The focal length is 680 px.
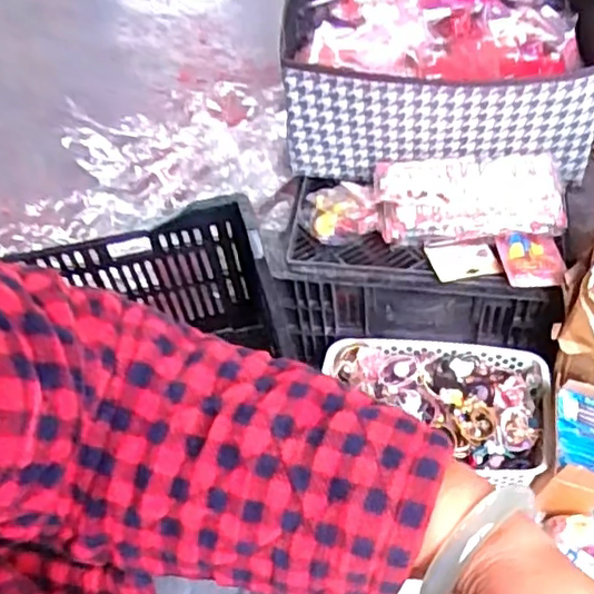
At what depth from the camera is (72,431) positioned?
293mm

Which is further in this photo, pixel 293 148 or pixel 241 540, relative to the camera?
pixel 293 148

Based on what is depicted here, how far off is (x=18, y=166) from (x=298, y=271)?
0.887m

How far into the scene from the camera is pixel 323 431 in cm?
29.9

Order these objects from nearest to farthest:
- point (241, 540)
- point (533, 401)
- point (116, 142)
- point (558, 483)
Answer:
point (241, 540) < point (558, 483) < point (533, 401) < point (116, 142)

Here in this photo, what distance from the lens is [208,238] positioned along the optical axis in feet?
3.153

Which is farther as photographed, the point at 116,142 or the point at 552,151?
the point at 116,142

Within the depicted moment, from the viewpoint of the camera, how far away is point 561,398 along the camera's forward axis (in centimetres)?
81.0

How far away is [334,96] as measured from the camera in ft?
2.901

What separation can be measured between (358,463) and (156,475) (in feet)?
0.292

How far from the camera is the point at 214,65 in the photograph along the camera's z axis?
67.85 inches

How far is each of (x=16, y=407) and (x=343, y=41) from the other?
0.806 metres

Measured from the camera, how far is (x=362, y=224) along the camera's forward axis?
2.980ft

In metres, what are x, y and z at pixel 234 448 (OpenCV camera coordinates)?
(-0.027, 0.067, 0.301)

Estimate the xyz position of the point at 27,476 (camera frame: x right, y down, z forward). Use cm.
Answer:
(-10.4, 7.3, 28.5)

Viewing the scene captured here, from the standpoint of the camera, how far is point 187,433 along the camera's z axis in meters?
0.307

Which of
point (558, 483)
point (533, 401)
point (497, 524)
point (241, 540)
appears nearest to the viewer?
point (497, 524)

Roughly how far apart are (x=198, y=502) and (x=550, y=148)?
755 millimetres

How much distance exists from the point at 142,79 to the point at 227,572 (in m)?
1.499

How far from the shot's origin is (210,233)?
94.8 centimetres

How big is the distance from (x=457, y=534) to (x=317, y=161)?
2.556ft

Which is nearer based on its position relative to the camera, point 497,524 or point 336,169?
point 497,524

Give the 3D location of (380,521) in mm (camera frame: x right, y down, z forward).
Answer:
(35, 94, 273)
